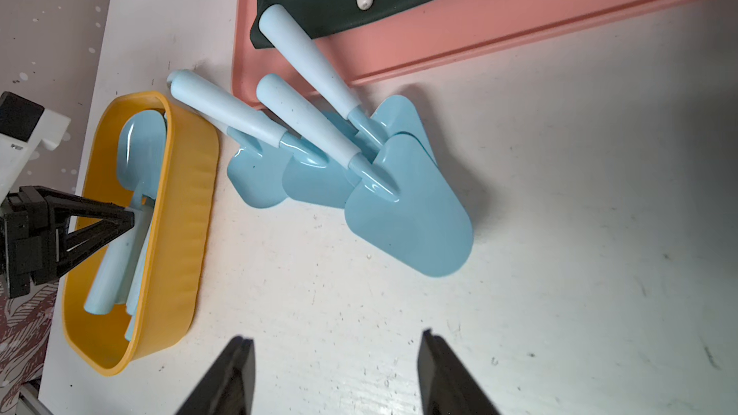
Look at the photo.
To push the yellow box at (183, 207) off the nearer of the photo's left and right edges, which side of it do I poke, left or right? right
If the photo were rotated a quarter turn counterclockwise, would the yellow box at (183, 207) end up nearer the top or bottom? bottom
